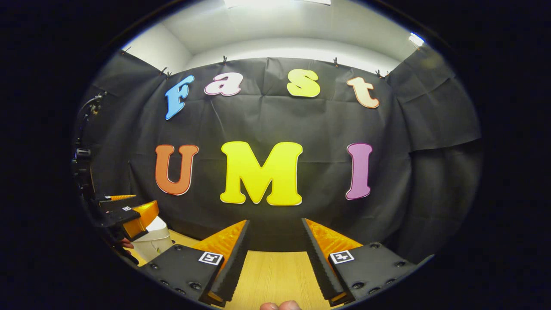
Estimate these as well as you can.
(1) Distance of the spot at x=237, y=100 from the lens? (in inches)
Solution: Roughly 25.8 inches.
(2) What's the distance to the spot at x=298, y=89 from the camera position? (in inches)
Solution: I'd estimate 26.7 inches.
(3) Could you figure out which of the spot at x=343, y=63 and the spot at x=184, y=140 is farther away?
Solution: The spot at x=343, y=63, by depth.
